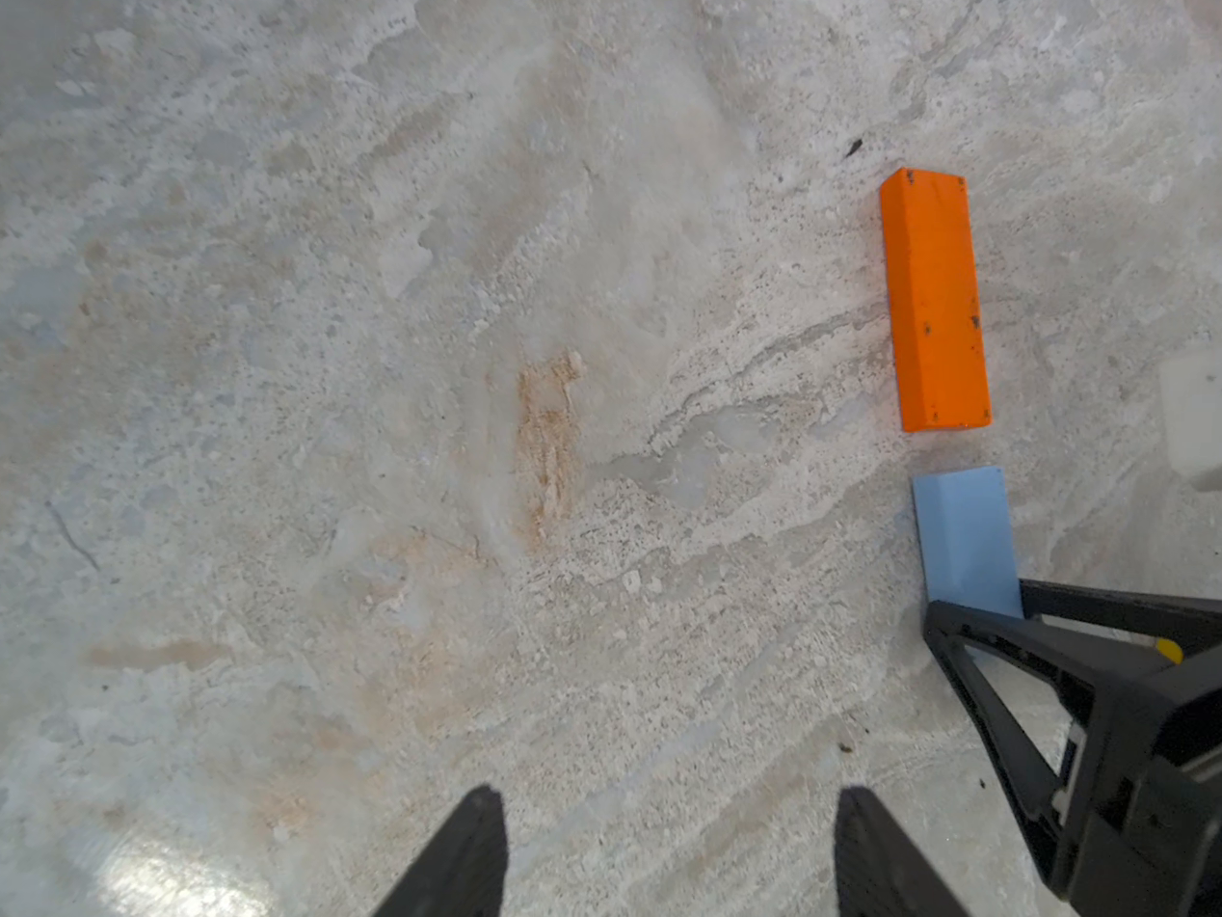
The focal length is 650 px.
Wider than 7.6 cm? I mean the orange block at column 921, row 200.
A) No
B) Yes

A

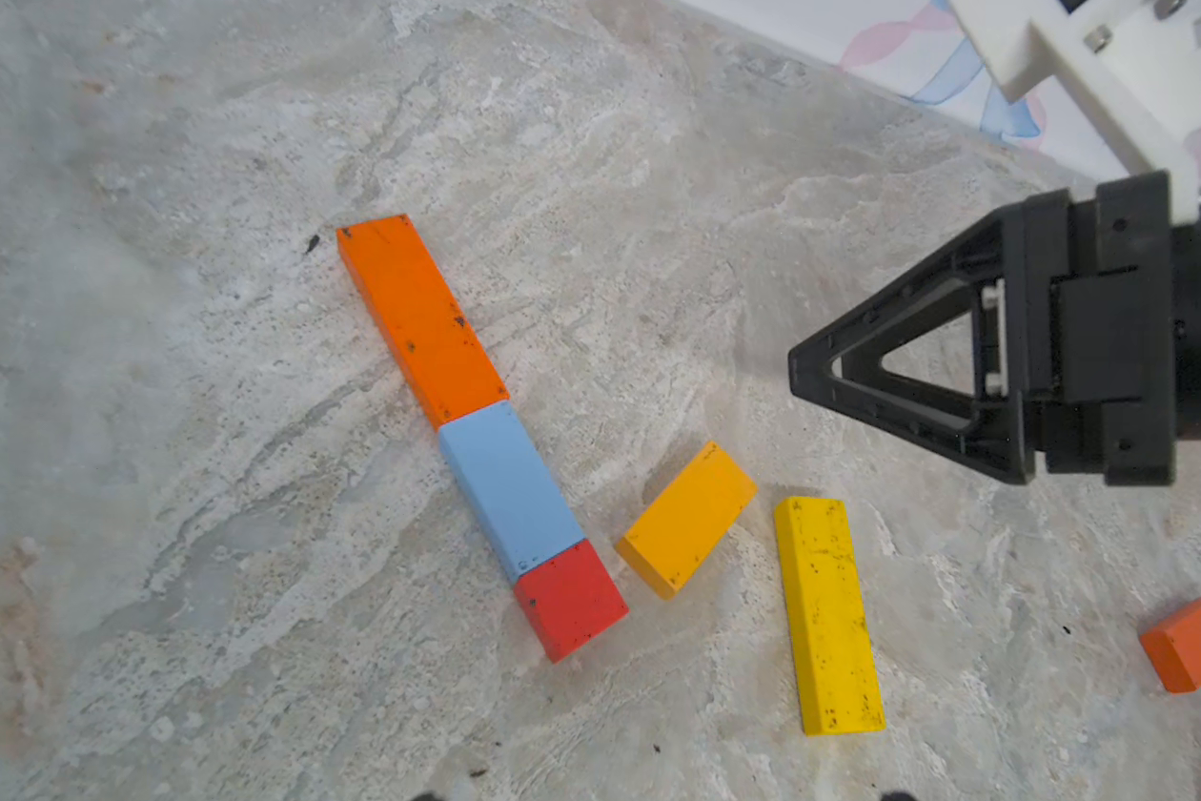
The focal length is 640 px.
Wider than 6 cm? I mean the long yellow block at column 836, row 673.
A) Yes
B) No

B

